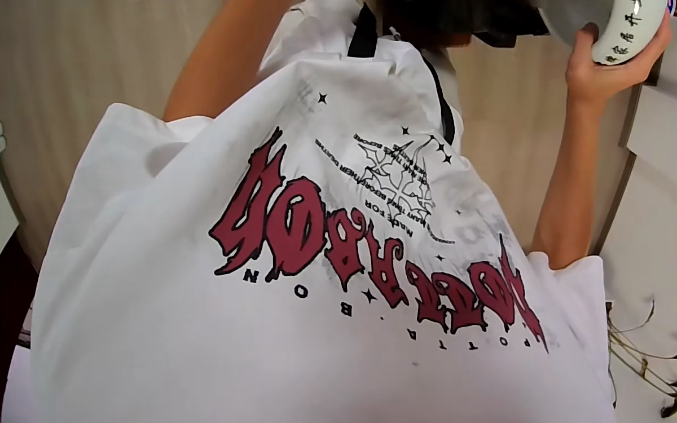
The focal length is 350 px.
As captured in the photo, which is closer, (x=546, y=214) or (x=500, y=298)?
(x=500, y=298)

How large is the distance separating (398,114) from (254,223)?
7.32 inches

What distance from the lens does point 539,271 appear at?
0.35 metres

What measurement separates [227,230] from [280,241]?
31mm

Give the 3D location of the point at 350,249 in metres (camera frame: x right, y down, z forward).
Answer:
(0.007, 0.024, 0.226)

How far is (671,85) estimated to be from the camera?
1.22m

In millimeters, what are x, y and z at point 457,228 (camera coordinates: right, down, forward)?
(129, 20, 367)

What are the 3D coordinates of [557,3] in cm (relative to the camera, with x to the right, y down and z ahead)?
(23.5, -23.6, 28.1)

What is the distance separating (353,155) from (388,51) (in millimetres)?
179

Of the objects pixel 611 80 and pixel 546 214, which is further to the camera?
pixel 546 214

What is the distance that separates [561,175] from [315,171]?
0.979 ft

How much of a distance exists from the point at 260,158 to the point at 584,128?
332 millimetres

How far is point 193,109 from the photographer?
0.909 feet

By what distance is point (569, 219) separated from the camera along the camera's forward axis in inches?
14.03

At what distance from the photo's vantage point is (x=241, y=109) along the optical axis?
20.4cm

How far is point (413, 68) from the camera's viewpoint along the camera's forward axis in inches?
15.27

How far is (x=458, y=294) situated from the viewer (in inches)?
10.59

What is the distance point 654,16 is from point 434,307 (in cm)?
30.5

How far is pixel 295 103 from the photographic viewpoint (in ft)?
0.83

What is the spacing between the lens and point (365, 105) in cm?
29.8
